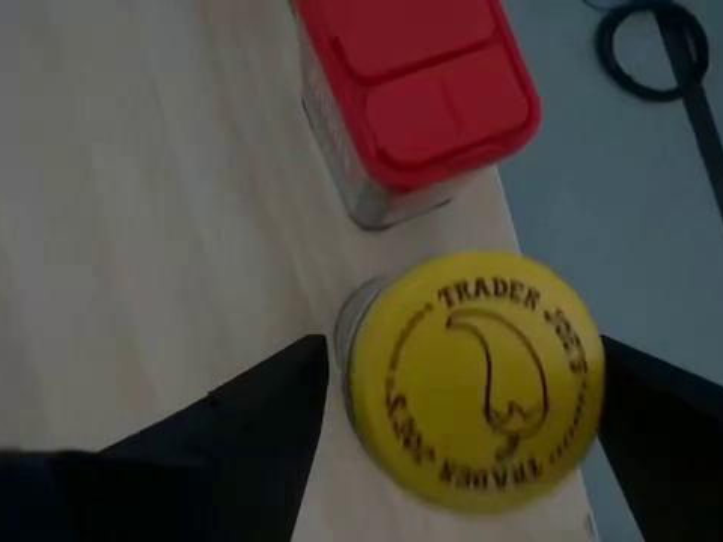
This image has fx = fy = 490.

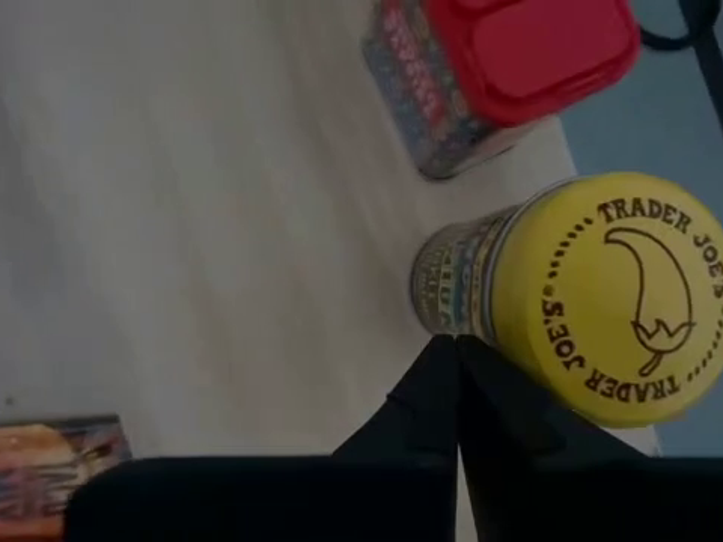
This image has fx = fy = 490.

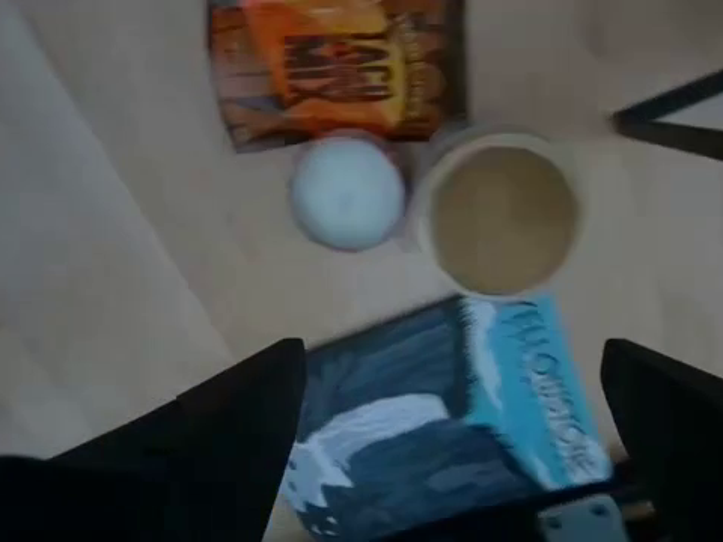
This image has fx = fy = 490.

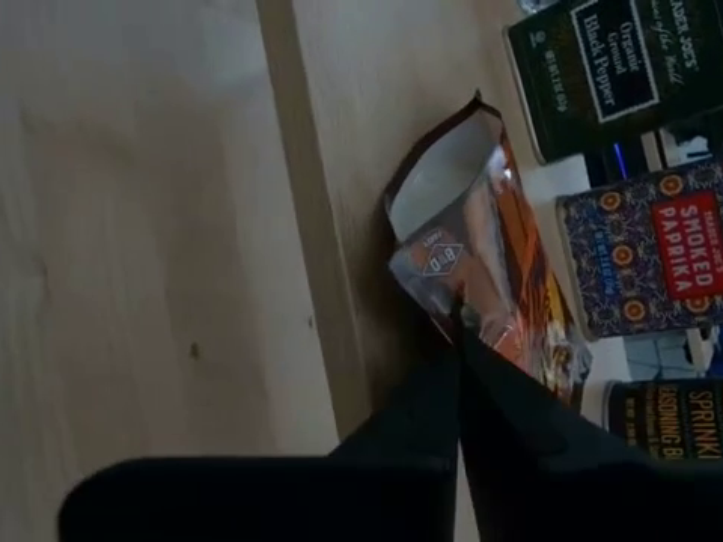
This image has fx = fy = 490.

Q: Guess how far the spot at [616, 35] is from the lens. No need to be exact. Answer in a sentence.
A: The camera is separated from the spot at [616, 35] by 7 inches.
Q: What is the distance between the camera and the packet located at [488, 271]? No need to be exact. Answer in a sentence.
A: The image puts the packet located at [488, 271] at a depth of 5 inches.
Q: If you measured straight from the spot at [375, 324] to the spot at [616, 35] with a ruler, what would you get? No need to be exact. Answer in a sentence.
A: Measured point to point, the spot at [375, 324] and the spot at [616, 35] are 6 inches apart.
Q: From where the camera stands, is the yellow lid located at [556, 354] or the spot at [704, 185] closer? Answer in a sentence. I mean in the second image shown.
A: Between the spot at [704, 185] and the yellow lid located at [556, 354], the nearer to the camera turns out to be the yellow lid located at [556, 354].
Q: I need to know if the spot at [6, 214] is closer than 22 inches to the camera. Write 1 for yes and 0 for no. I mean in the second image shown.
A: 1
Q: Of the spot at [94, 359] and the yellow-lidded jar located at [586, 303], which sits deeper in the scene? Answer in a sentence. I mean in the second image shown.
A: Between the spot at [94, 359] and the yellow-lidded jar located at [586, 303], the more distant from the lens is the spot at [94, 359].
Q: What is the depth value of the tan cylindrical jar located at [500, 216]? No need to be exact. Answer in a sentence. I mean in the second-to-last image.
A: Measured from the camera, the tan cylindrical jar located at [500, 216] is 6 inches away.
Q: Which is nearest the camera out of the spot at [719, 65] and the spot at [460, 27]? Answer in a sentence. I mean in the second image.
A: Of the spot at [460, 27] and the spot at [719, 65], the one nearer the lens is the spot at [460, 27].
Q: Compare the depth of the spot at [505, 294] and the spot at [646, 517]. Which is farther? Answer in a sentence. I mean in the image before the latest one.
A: Of the spot at [505, 294] and the spot at [646, 517], the more remote from the camera is the spot at [646, 517].
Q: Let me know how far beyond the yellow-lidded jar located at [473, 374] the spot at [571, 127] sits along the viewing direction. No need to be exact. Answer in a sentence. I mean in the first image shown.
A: Seen from the camera, the spot at [571, 127] lies further off than the yellow-lidded jar located at [473, 374] by about 42 inches.
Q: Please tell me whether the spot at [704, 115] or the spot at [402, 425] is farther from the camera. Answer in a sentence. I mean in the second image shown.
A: Comparing how far the spot at [704, 115] and the spot at [402, 425] are from the camera, the farther is the spot at [704, 115].
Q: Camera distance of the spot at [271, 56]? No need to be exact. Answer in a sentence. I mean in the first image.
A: The estimated depth of the spot at [271, 56] from the camera is 8 inches.
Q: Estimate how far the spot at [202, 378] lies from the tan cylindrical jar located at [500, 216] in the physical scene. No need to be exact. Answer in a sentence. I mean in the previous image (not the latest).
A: From the tan cylindrical jar located at [500, 216] to the spot at [202, 378] it is 10 inches.
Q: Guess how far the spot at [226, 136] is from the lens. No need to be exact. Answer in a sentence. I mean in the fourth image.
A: The camera is separated from the spot at [226, 136] by 10 inches.
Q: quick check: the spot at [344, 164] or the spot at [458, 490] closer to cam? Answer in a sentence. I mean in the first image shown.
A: Checking the spot at [344, 164] against the spot at [458, 490], the one with less depth is the spot at [458, 490].
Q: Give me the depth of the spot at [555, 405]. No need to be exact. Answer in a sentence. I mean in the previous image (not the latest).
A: The distance from the camera to the spot at [555, 405] is 12 inches.
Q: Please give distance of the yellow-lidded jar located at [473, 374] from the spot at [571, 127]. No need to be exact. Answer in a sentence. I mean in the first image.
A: The spot at [571, 127] lies at a distance from the yellow-lidded jar located at [473, 374] of about 48 inches.
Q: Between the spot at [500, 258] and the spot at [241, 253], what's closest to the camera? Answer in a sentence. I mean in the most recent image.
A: Of the spot at [500, 258] and the spot at [241, 253], the camera is closer to the spot at [500, 258].
